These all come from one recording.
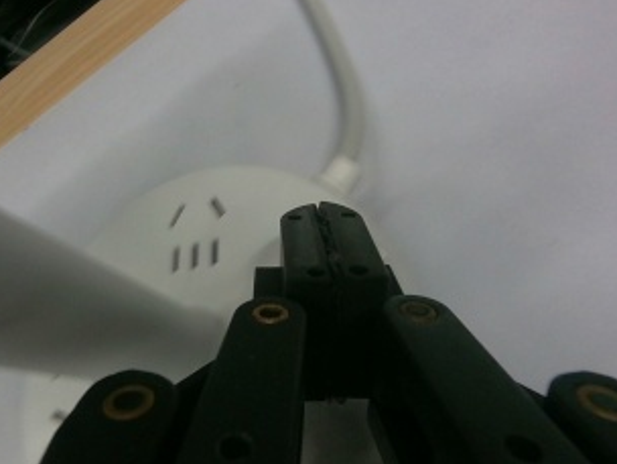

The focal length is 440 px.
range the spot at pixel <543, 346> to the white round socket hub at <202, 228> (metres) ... 0.100
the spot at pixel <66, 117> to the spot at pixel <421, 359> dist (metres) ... 0.228
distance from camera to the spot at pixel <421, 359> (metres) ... 0.064
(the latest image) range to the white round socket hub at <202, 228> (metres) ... 0.129
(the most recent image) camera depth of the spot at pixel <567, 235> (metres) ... 0.132
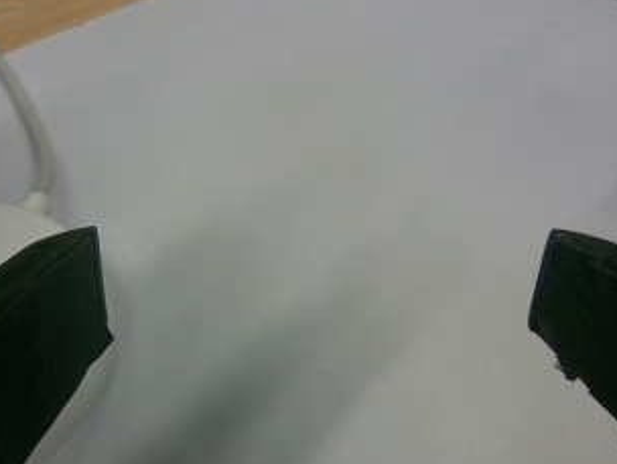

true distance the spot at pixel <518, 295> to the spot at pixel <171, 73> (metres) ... 0.245
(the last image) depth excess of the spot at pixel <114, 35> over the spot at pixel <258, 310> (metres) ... 0.078
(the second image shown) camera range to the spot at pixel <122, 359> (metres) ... 0.189
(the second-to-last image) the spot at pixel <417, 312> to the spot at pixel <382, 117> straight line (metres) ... 0.106
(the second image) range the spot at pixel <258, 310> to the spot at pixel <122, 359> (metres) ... 0.065
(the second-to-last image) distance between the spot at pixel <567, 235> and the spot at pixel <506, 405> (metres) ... 0.094
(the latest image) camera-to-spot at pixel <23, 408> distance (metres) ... 0.062
